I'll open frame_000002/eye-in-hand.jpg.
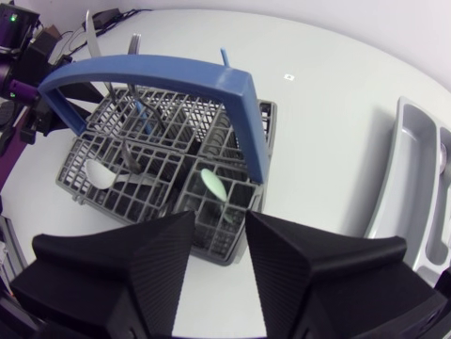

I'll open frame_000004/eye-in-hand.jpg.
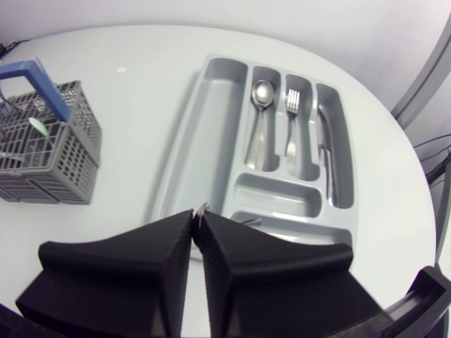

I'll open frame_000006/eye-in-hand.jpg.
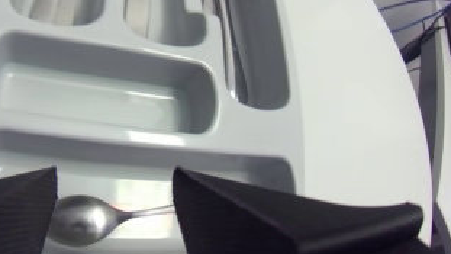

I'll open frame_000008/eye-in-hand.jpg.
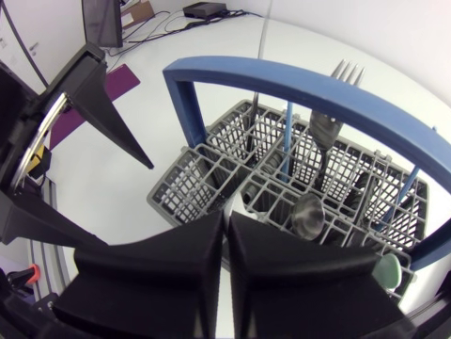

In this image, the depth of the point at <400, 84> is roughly 0.363 m.
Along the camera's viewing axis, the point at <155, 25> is 0.929 m out.
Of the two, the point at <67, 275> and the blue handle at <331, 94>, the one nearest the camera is the blue handle at <331, 94>.
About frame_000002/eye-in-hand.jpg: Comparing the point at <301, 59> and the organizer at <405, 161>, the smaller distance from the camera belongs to the organizer at <405, 161>.
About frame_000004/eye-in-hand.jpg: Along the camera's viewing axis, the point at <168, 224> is 0.074 m out.
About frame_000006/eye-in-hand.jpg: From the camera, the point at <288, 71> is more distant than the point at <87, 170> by 0.058 m.
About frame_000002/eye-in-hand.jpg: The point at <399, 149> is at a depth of 0.215 m.
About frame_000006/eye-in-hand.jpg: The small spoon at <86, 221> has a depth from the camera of 0.159 m.
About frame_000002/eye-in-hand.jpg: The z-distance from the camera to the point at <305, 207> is 0.261 m.
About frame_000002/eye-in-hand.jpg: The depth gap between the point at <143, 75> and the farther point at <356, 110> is 0.226 m.
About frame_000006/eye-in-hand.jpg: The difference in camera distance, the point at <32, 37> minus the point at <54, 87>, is -0.028 m.
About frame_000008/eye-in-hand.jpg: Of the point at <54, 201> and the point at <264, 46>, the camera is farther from the point at <264, 46>.
